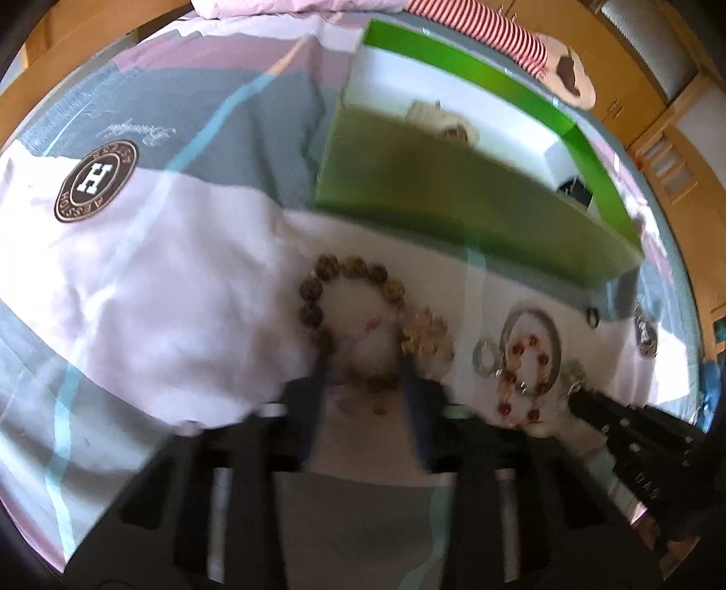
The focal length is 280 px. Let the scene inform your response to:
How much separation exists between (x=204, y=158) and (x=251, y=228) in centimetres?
7.1

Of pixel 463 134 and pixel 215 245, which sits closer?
pixel 215 245

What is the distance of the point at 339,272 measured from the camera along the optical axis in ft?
0.47

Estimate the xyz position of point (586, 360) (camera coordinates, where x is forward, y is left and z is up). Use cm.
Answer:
(17.6, -19.1, -6.2)

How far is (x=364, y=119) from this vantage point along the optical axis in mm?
97

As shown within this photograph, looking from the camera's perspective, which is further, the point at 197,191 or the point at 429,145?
the point at 197,191

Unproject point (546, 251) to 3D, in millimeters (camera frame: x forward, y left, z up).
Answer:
(165, -129, 26)

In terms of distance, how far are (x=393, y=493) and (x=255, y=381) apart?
0.279 feet

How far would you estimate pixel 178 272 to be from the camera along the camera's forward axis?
11.9cm

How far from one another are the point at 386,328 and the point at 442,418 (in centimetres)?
6.5

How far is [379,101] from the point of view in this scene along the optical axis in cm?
21.9

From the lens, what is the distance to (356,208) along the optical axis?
0.15m

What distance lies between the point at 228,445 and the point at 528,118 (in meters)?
0.39

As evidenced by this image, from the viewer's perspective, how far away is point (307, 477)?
0.335 ft

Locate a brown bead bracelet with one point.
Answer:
[349, 317]

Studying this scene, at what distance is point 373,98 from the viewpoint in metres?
0.22

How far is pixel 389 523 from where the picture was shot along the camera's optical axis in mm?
101

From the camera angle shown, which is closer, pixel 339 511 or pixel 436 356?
pixel 339 511
